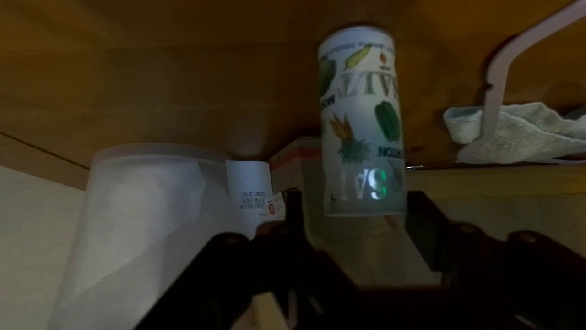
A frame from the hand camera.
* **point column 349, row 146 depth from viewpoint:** 159 mm
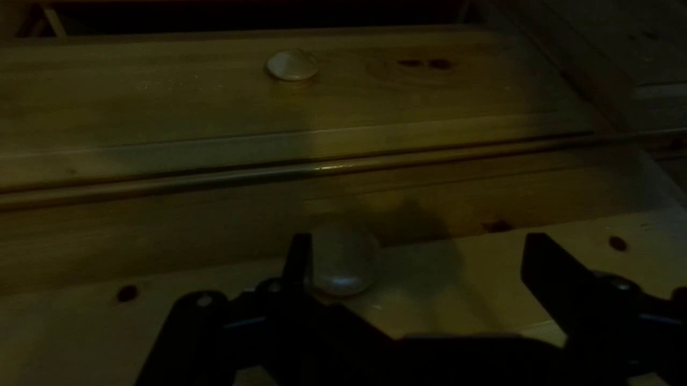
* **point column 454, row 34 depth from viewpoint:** 440 mm
